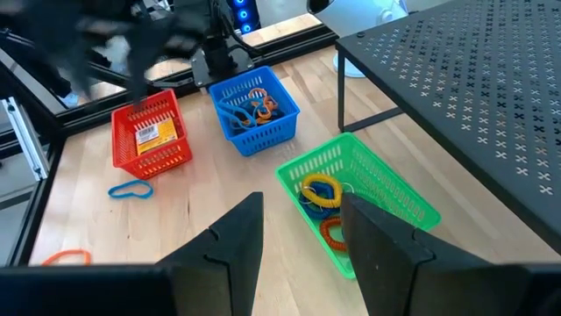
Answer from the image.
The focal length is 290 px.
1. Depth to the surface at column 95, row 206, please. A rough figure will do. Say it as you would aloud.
four hundred thirty-seven millimetres
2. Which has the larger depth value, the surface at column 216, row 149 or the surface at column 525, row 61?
the surface at column 216, row 149
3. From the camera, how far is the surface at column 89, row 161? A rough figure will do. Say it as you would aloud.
five hundred thirteen millimetres
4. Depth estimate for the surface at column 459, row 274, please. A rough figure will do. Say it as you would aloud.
forty-nine millimetres
